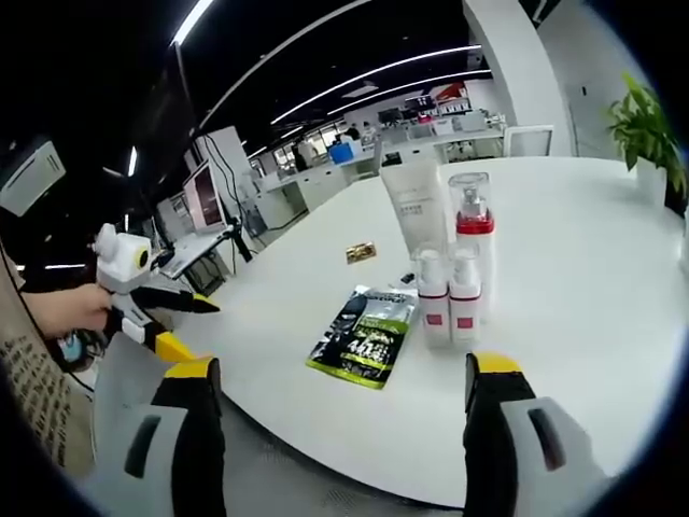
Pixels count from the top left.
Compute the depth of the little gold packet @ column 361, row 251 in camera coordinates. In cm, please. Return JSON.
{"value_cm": 50.2}

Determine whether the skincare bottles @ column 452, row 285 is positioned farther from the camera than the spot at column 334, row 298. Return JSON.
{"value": false}

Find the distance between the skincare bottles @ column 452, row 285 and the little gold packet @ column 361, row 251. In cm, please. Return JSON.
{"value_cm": 33.4}

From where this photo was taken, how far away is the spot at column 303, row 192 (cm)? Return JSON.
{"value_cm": 310.9}

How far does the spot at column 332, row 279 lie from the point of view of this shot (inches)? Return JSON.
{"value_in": 17.5}

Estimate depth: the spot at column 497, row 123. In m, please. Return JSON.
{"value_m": 2.976}

